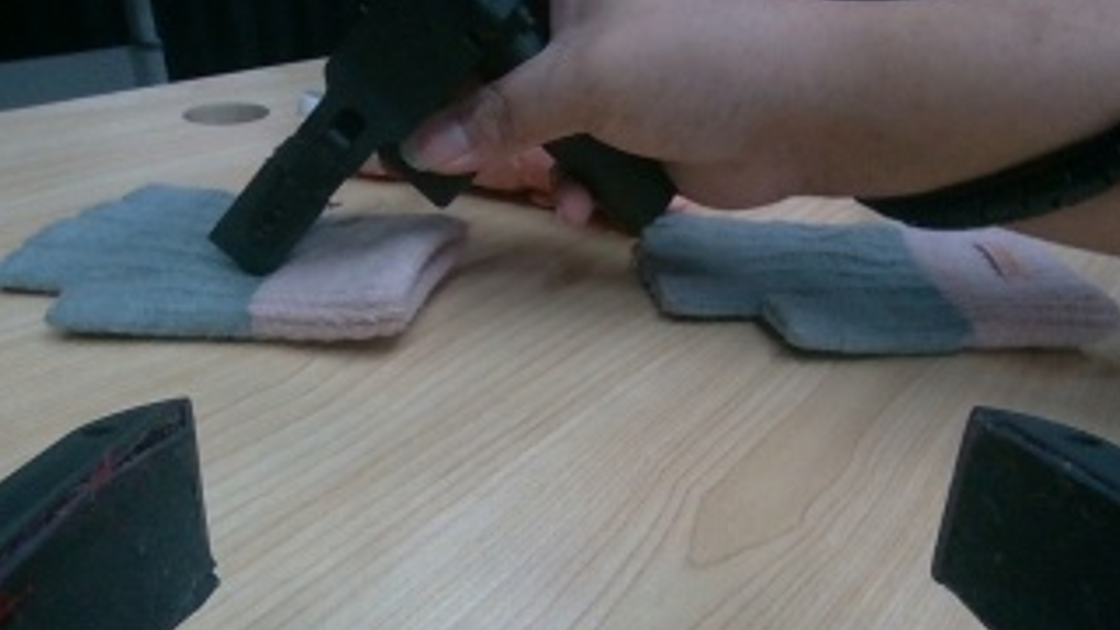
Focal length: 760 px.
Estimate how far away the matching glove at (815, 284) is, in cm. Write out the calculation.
Real span ≈ 16.4 cm
Edges: (640, 272), (1118, 305)
Apparent span = √((1118 − 640)² + (305 − 272)²) = 479 px
Depth = focal length × real span ÷ apparent span = 760 × 16.4 ÷ 479 = 26.0 cm
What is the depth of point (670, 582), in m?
0.17
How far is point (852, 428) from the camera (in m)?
0.22
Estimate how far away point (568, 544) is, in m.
0.18
